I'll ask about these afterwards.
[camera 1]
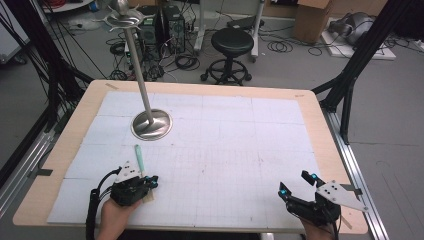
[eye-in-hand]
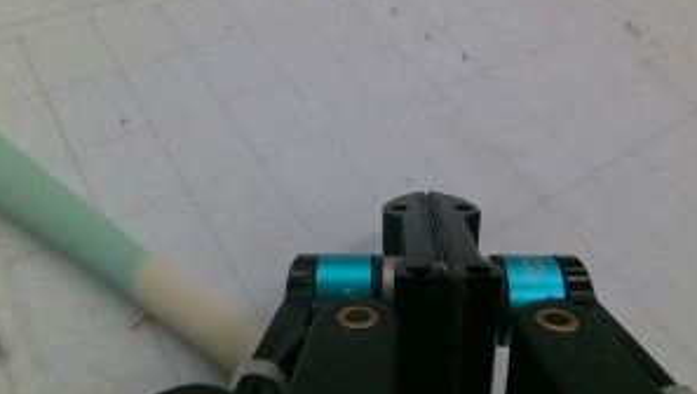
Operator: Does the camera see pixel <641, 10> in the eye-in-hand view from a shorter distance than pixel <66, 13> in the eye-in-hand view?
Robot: No.
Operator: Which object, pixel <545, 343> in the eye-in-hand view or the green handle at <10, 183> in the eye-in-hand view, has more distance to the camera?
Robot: The green handle at <10, 183> in the eye-in-hand view.
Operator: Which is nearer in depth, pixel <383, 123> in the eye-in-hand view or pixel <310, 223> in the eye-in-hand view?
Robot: Pixel <310, 223> in the eye-in-hand view.
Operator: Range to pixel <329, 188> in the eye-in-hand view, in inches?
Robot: Roughly 5.2 inches.
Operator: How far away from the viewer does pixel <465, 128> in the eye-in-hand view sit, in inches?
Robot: Roughly 5.9 inches.
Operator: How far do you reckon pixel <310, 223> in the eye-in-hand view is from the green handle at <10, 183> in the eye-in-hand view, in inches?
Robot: Roughly 2.8 inches.
